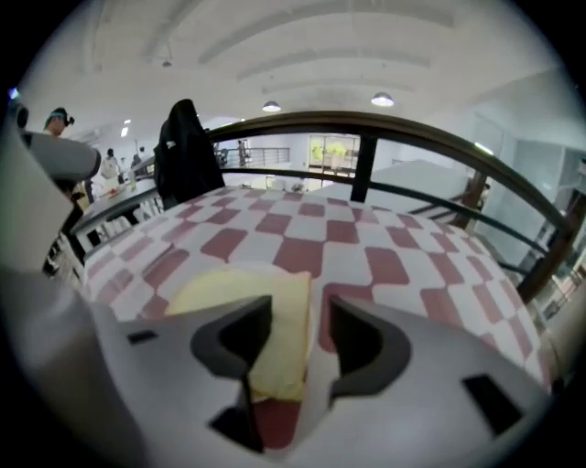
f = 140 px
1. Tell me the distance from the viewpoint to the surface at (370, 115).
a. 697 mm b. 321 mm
b.
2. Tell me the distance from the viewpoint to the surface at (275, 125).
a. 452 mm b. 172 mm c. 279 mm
a.
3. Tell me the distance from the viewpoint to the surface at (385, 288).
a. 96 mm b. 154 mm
b.
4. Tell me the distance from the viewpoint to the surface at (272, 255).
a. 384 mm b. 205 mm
b.
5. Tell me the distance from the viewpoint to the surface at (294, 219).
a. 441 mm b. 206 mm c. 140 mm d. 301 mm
d.
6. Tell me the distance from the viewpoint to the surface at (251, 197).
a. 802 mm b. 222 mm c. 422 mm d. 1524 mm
c.
